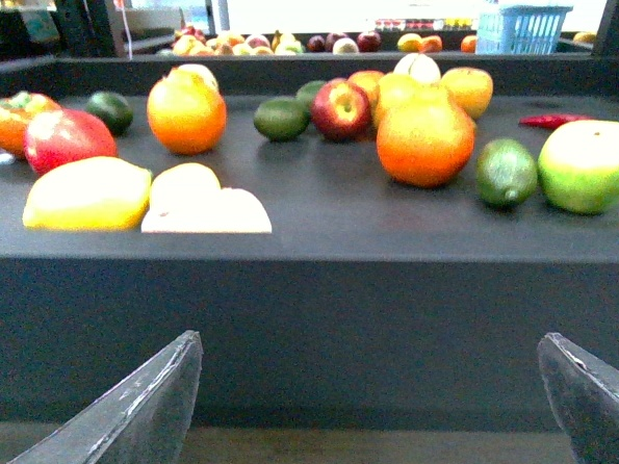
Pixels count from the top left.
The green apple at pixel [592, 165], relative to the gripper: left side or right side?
Going by the photo, right.
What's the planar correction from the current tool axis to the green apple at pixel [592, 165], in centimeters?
You'd move 20.0 cm right and 3.4 cm down.
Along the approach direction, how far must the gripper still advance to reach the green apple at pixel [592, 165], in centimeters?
The green apple at pixel [592, 165]: 24.8 cm.
